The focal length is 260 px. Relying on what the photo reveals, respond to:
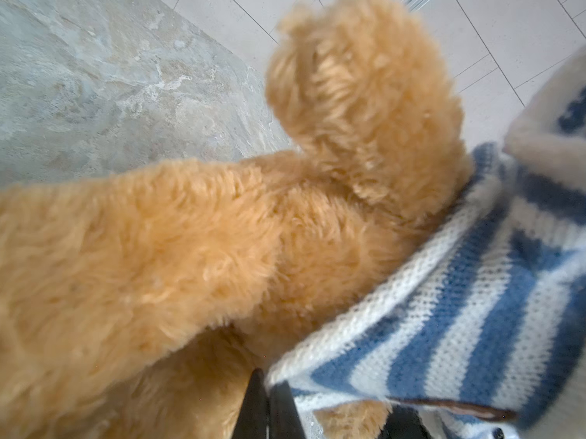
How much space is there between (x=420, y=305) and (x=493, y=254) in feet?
0.078

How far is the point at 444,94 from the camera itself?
7.9 centimetres

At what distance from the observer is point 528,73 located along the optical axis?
2.084ft

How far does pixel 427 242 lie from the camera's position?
84 millimetres

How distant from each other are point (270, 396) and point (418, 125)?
3.30 inches

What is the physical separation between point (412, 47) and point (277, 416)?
0.096 meters

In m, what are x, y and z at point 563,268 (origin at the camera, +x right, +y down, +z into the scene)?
(0.067, 0.012, 0.072)

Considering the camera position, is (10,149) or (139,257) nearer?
(139,257)

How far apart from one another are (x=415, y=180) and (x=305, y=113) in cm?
3.9

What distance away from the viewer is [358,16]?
6.8 centimetres

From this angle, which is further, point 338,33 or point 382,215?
point 382,215

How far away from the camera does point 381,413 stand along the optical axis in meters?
0.123

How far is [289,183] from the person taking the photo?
9.2 cm

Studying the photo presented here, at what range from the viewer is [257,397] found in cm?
7.3

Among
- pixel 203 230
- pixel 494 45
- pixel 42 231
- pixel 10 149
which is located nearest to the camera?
pixel 42 231

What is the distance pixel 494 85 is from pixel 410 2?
29.2 cm

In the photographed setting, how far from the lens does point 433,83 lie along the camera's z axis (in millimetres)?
76

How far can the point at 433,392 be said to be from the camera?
0.294ft

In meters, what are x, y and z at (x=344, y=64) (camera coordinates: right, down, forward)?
(0.012, -0.036, 0.068)

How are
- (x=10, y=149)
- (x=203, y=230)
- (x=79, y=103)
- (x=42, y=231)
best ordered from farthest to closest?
(x=79, y=103), (x=10, y=149), (x=203, y=230), (x=42, y=231)

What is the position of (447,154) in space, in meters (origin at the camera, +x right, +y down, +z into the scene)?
(0.045, -0.018, 0.083)

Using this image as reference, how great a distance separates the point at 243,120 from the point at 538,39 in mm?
650
